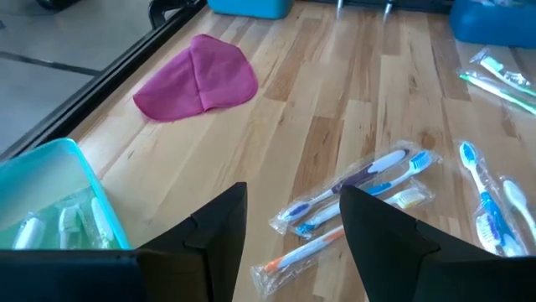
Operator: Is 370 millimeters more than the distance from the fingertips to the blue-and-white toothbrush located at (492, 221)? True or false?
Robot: True.
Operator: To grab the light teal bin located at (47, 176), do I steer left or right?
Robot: left
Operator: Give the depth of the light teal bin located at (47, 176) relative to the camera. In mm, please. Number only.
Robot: 284
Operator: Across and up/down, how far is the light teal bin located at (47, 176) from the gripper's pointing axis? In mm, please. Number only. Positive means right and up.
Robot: -247, -65
